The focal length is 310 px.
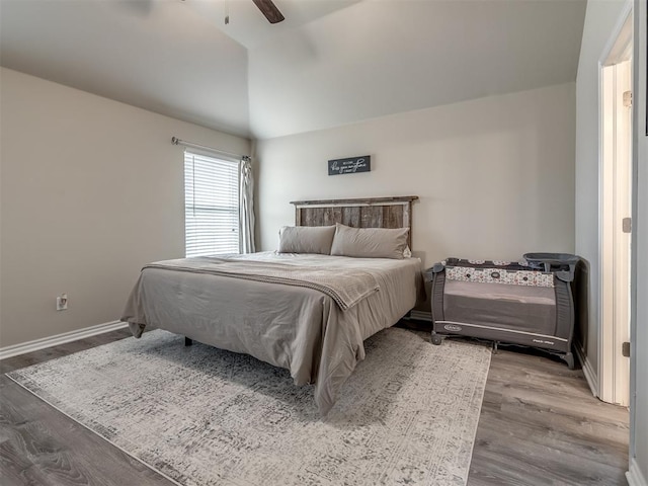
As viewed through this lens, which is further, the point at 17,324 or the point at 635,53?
the point at 17,324

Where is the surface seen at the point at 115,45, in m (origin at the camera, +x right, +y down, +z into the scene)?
(-1.80, -1.71, 2.72)

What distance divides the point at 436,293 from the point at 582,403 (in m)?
1.19

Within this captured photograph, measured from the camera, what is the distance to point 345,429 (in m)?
1.59

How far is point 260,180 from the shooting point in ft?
15.8

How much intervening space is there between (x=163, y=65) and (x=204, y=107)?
0.73 metres

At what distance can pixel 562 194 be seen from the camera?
285 cm

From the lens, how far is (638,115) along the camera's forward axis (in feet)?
3.92

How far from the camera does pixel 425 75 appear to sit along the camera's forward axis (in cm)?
310

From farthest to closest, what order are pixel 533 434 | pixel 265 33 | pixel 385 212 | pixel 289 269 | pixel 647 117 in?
pixel 385 212 → pixel 265 33 → pixel 289 269 → pixel 533 434 → pixel 647 117

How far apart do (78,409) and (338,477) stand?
1.52 meters

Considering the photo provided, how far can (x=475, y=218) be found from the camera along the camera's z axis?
128 inches

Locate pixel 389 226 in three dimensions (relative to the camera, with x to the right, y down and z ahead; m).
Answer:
(0.77, -0.20, 3.69)

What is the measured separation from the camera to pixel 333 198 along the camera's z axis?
4.11m

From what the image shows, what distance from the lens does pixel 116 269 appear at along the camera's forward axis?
327 cm

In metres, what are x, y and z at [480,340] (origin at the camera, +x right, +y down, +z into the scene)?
(1.41, 0.88, 2.82)

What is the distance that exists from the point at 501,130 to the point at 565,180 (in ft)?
2.45

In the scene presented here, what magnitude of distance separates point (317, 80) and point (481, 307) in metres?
2.83

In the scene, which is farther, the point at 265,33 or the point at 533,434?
the point at 265,33

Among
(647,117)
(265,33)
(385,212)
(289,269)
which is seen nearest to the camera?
(647,117)

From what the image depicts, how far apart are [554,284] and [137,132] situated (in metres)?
4.19

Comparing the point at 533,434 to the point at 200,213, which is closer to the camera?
the point at 533,434

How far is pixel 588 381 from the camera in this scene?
6.70ft
